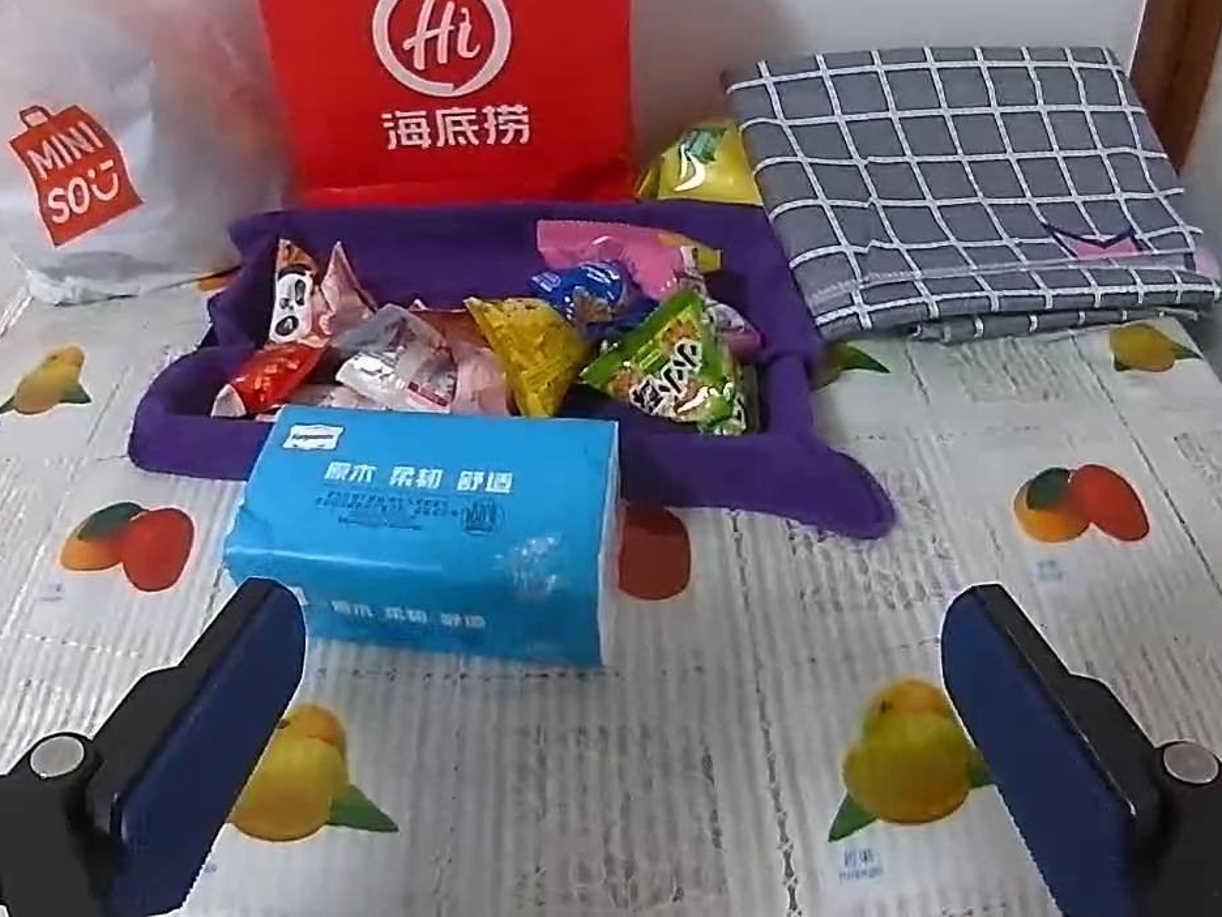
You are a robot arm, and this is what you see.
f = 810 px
Does a 49 millimeters opening suffice to grasp the blue tissue pack at pixel (445, 533) across its width? Reply YES or NO. NO
How far is the purple cloth tray at pixel (438, 256) from the green snack pack at pixel (670, 367)? Roughly 213 millimeters
Estimate how far the blue tissue pack at pixel (445, 533) lies from the white plastic bag at pixel (103, 120) in the physical scene. Roughly 364 millimeters
Which lies at a shorter distance from the camera: the blue tissue pack at pixel (445, 533) or the white plastic bag at pixel (103, 120)? The blue tissue pack
Between the green snack pack at pixel (670, 367) and the purple cloth tray, which is nearer the lens? The green snack pack
